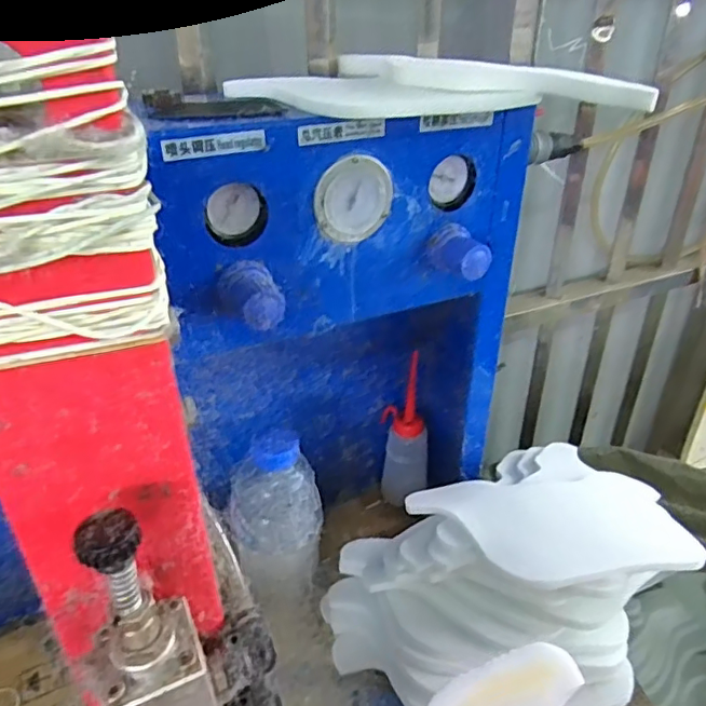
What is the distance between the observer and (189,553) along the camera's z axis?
22.4 cm

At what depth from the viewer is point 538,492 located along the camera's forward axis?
0.533m

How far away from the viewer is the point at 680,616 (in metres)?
0.821

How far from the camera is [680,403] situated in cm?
100.0

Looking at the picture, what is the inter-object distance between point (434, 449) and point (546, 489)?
169 mm

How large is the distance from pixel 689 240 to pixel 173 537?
80.2 centimetres

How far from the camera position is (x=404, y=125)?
1.317 feet

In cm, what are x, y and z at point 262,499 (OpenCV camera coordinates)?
(-7.8, 12.7, 52.7)

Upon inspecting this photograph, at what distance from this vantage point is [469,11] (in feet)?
2.140

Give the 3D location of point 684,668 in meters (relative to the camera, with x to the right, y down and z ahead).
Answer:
(0.416, 0.395, 0.757)

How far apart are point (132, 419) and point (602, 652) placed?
1.410 ft

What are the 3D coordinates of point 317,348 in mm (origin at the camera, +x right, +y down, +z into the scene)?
(-34, -5, 588)

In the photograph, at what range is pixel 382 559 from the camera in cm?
51.2

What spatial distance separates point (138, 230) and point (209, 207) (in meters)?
0.225

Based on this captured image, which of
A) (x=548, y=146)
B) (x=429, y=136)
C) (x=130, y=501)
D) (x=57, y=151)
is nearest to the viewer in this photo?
(x=57, y=151)

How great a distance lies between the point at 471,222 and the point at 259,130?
0.182m

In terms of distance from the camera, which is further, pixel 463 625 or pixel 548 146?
pixel 548 146

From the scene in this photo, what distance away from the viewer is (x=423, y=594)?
500 mm

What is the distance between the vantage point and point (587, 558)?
0.474 m

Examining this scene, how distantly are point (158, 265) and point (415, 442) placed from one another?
20.13 inches

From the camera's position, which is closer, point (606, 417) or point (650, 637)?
point (650, 637)

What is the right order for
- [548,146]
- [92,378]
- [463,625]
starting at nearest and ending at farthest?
[92,378]
[463,625]
[548,146]

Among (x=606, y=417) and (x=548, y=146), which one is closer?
(x=548, y=146)
